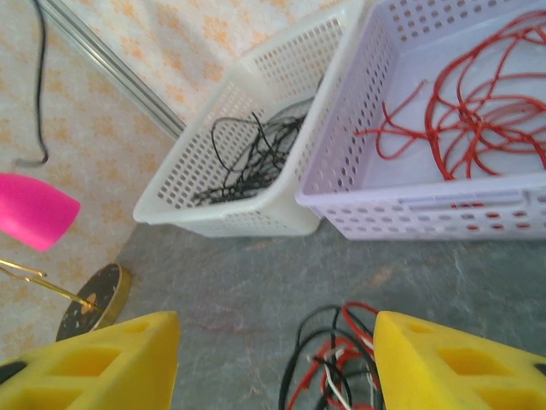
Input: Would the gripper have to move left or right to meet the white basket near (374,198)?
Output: Right
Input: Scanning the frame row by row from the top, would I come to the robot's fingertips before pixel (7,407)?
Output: Yes
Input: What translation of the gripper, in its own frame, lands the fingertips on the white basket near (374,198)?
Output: 6.8 centimetres right, then 2.8 centimetres down, then 14.3 centimetres forward
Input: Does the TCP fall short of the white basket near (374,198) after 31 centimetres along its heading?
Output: No
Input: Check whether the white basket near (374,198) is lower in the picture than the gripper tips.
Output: No
